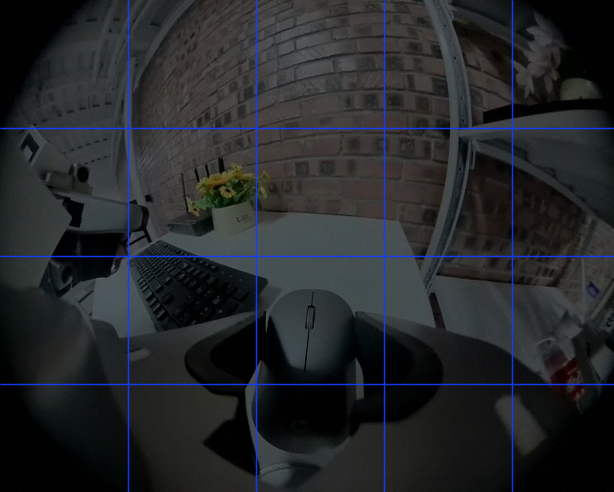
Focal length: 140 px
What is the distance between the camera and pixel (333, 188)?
416 mm.
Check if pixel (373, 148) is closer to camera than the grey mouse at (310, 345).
Nope.
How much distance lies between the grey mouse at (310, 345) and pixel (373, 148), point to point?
429 mm.
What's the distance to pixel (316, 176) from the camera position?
417 mm.
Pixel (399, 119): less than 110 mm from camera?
Nope.
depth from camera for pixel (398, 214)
377 mm.
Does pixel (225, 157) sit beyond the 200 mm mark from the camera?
Yep.
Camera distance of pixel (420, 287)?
173 mm.
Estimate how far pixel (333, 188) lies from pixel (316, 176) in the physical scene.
65 mm.
